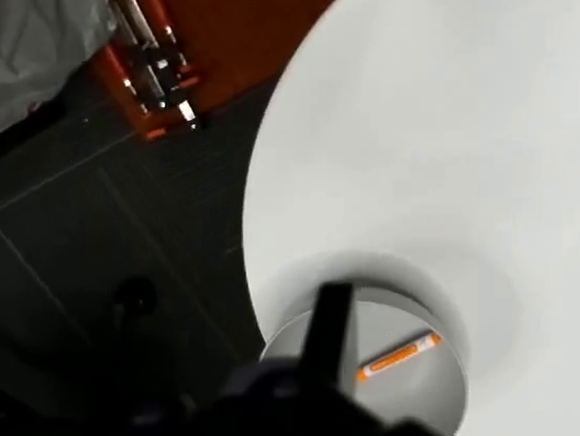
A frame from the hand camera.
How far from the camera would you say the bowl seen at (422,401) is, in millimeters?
647
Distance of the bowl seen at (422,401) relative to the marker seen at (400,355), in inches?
2.0
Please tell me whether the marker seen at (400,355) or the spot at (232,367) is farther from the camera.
spot at (232,367)
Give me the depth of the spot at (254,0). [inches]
54.8
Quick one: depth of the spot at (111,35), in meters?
1.427
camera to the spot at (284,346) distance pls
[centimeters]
63.4
